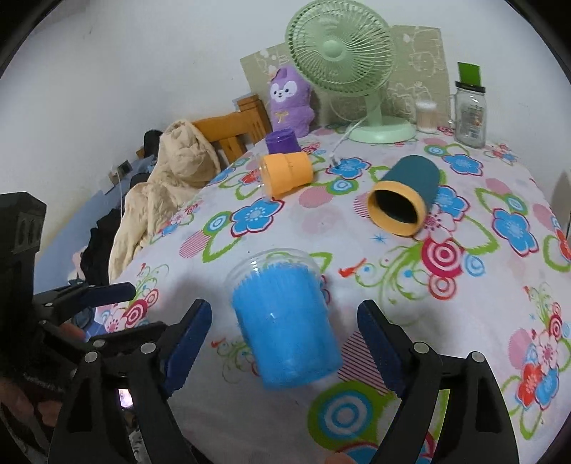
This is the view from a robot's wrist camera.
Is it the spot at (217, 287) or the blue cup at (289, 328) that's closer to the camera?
The blue cup at (289, 328) is closest.
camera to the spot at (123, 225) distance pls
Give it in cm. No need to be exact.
About 49 cm.
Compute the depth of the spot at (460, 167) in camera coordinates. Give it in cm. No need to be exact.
About 27 cm.
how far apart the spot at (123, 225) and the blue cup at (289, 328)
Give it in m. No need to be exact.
They're about 0.59 m apart.
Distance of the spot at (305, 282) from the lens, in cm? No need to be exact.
Approximately 14 cm.
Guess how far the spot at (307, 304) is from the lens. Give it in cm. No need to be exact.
It's about 13 cm away.
